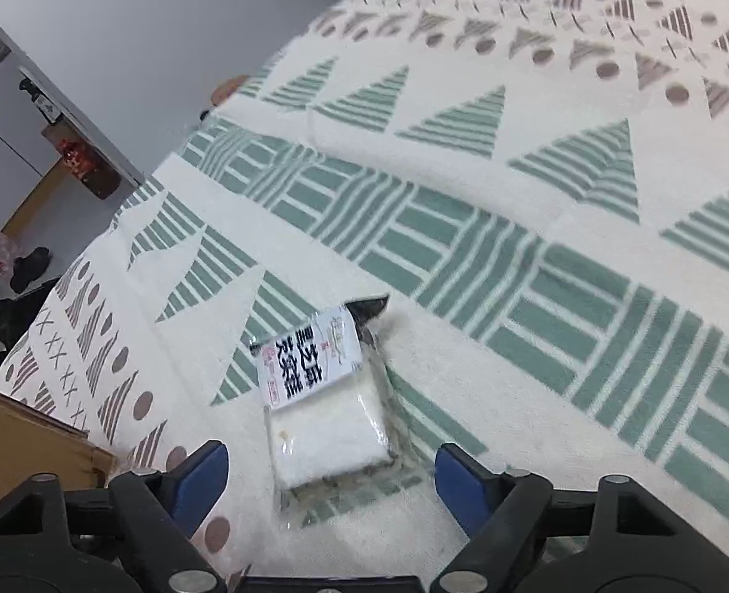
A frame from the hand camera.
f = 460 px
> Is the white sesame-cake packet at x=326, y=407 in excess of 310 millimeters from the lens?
No.
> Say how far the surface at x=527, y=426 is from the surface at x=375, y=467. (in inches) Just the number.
2.1
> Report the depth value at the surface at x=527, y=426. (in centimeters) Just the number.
14.5
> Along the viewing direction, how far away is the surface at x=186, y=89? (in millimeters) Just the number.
1162
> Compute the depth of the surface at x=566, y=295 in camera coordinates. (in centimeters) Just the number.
16.5
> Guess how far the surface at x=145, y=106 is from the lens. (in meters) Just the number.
1.106
